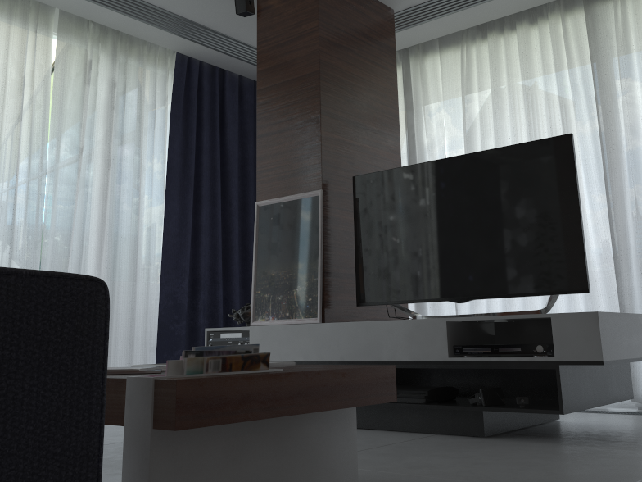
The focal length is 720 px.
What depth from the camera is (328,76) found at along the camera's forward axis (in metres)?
4.05

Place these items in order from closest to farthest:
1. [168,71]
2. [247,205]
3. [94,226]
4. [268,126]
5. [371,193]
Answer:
[371,193] < [268,126] < [94,226] < [168,71] < [247,205]

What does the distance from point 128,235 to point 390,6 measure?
2.34 metres

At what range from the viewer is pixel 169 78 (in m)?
5.35

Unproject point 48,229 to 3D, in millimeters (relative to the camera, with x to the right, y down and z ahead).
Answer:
(-1676, -75, 4477)

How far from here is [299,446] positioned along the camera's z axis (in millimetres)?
1901

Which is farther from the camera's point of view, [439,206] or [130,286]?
[130,286]

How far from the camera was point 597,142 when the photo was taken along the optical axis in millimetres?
4464

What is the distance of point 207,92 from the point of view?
5596 mm

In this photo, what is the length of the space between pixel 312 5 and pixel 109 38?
1.68 meters

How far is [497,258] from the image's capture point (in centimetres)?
337

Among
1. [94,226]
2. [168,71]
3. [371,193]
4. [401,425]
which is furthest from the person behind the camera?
[168,71]

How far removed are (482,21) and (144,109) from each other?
8.16ft

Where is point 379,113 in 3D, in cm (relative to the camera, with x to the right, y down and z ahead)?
(36, -78, 441)

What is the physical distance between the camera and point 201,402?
1.57m

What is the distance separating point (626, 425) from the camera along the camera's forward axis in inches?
140

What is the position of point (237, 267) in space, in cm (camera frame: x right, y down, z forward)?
(-64, 20, 559)

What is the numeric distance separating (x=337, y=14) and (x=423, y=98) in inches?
52.0

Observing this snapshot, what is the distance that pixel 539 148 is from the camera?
3.28 metres

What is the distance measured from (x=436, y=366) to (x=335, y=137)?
1.42 m

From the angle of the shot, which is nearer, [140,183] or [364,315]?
[364,315]

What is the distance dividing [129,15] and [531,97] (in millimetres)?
2738

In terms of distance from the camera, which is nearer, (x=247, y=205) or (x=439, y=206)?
(x=439, y=206)
